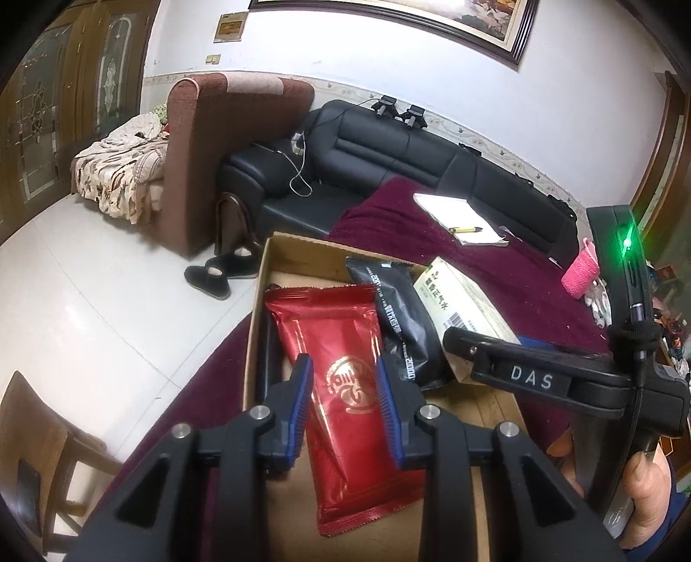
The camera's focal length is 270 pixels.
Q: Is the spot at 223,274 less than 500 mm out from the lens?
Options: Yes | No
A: No
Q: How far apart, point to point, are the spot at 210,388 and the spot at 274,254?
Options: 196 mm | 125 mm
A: 125 mm
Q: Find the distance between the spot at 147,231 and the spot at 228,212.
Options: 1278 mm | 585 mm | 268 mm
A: 585 mm
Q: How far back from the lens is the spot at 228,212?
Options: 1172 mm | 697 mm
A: 1172 mm
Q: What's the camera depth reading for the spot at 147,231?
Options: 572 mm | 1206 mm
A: 1206 mm
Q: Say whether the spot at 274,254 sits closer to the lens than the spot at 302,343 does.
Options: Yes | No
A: No
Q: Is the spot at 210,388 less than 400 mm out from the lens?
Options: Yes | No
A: Yes
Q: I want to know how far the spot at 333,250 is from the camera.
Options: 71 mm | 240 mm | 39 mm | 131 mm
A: 240 mm
